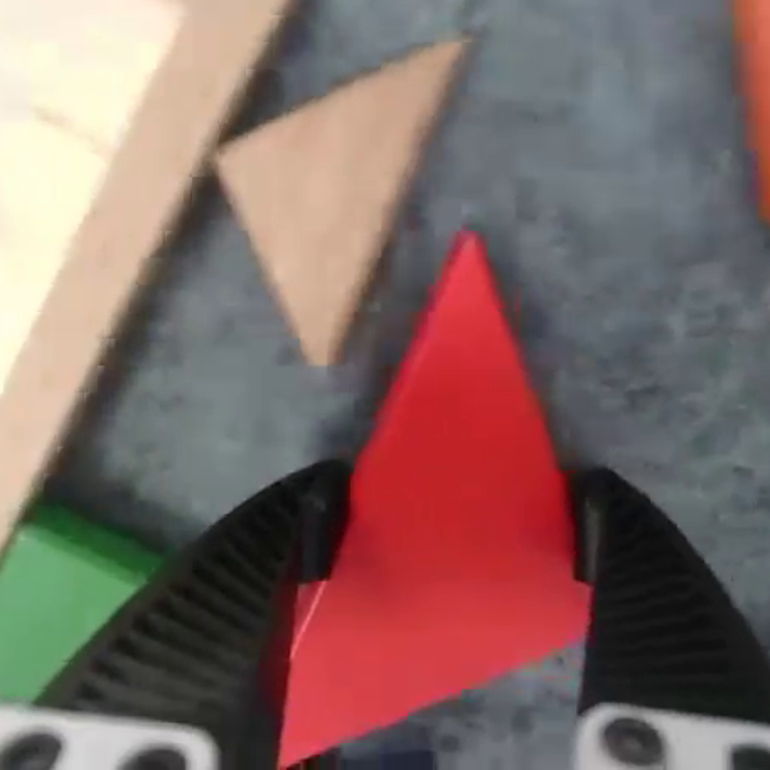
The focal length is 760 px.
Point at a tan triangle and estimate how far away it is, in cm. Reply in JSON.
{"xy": [326, 196], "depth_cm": 9.8}
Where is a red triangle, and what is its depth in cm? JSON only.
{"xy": [460, 383], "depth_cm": 10.6}
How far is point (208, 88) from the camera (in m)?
0.094
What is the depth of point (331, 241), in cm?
10.0
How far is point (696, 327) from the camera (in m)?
0.113
